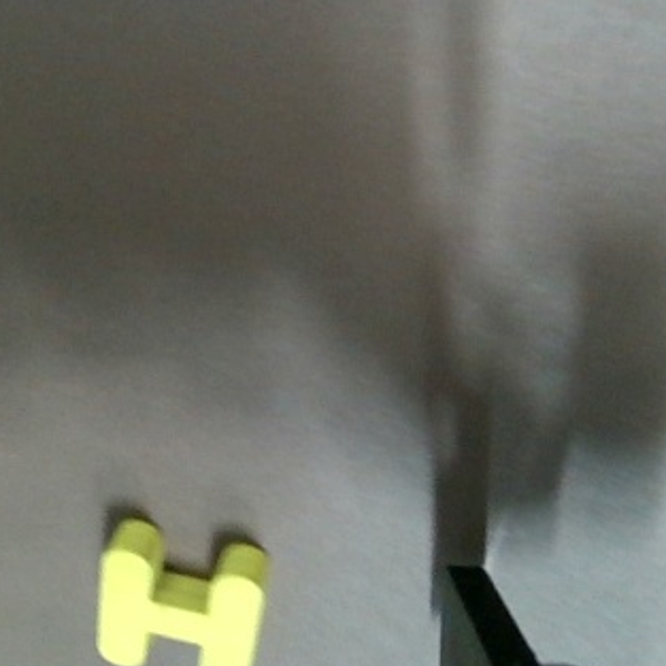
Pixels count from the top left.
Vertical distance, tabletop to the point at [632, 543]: 0 mm
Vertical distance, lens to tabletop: 109 mm
